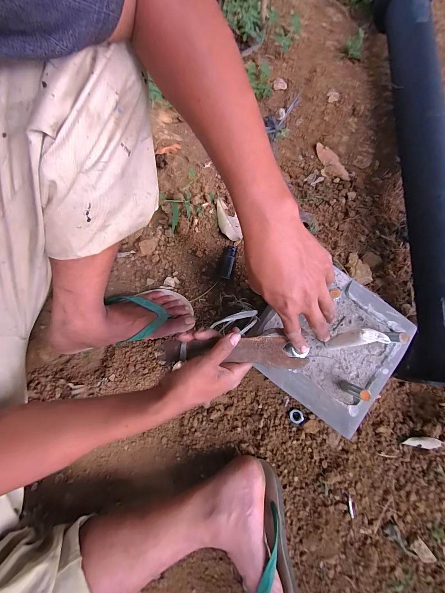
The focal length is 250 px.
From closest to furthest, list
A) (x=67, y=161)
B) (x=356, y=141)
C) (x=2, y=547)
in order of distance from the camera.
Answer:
(x=67, y=161) → (x=2, y=547) → (x=356, y=141)

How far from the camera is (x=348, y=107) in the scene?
60.7 centimetres

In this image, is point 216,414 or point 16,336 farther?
point 216,414

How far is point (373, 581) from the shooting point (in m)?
0.440

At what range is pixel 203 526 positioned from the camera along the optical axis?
378mm

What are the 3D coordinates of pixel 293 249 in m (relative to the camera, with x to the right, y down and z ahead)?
(0.070, -0.047, 0.247)

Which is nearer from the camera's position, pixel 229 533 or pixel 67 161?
pixel 67 161

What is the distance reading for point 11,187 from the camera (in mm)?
262

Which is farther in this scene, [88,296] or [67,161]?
[88,296]

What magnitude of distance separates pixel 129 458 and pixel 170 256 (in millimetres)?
396

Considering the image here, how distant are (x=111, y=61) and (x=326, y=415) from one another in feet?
1.625

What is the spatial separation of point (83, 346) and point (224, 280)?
29.5 cm

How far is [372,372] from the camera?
385 millimetres

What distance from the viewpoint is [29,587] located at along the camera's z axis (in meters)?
0.294

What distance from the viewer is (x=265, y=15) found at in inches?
25.20

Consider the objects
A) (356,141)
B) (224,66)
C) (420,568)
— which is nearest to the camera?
(224,66)

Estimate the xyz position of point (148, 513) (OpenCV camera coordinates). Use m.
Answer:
(-0.113, 0.332, 0.384)

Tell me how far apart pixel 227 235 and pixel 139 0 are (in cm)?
36.9

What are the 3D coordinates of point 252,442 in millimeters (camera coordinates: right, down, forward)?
(56, 273, 469)

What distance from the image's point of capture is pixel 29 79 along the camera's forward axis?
0.218 meters

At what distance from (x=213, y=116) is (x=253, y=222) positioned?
0.097 meters

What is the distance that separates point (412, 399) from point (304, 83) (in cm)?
78.5

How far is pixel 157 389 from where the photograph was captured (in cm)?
32.7
